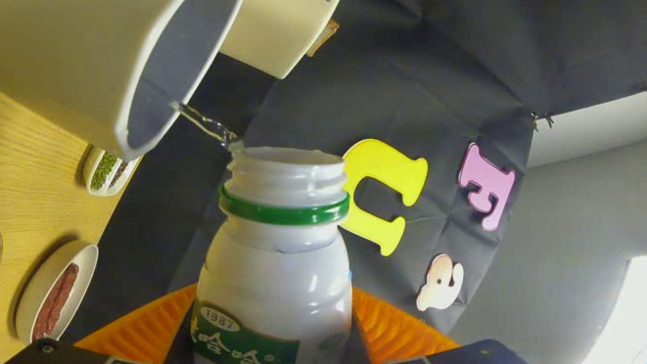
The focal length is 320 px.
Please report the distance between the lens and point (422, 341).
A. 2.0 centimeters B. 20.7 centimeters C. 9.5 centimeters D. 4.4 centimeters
C
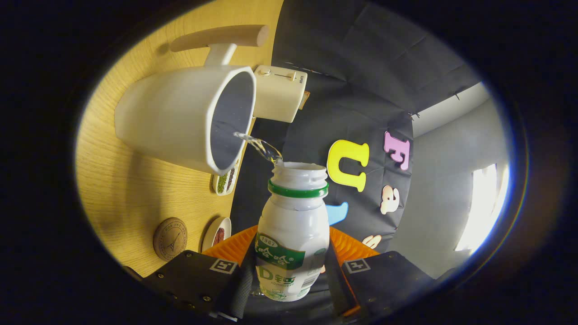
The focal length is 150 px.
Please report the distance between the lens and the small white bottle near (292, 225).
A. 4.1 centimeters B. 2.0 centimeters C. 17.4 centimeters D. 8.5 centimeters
D
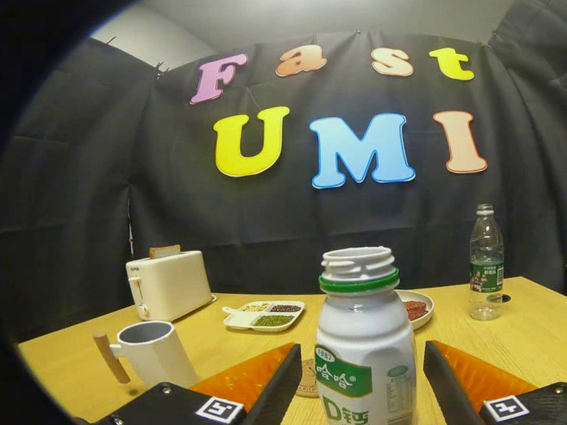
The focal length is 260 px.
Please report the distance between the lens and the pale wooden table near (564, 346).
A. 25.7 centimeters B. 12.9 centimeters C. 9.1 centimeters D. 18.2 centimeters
B
